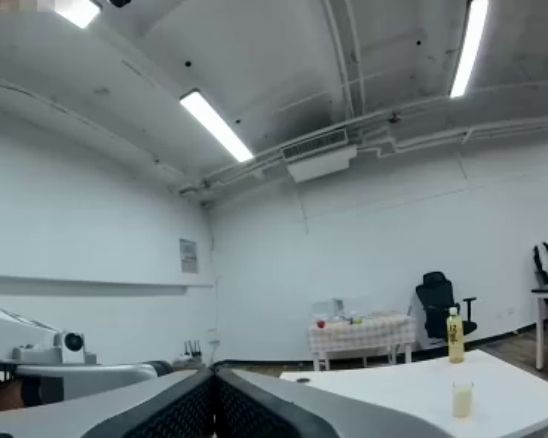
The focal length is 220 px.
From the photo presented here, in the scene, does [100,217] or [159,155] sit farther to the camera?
[159,155]

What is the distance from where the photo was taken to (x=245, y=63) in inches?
84.43

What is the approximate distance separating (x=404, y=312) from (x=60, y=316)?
4051mm

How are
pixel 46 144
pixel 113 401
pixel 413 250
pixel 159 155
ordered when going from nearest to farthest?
pixel 113 401, pixel 46 144, pixel 159 155, pixel 413 250

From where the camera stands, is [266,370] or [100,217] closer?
[100,217]

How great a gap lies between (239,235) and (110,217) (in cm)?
217.1

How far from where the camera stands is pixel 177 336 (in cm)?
259.8

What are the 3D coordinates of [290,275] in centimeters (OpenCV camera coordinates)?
(26.9, 85.9, 342.3)

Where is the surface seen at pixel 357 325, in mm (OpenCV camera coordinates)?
(817, 961, 1963)

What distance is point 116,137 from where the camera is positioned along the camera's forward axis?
2017 millimetres

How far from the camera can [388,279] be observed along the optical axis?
300.4 centimetres

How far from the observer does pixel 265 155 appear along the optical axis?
135.47 inches

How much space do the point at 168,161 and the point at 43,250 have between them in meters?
1.885

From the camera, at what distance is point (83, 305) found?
61.43 inches

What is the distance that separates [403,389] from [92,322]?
2.491m

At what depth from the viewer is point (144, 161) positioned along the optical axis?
261.1 cm

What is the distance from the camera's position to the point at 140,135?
2.346m

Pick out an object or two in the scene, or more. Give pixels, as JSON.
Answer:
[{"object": "cup", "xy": [462, 398]}]
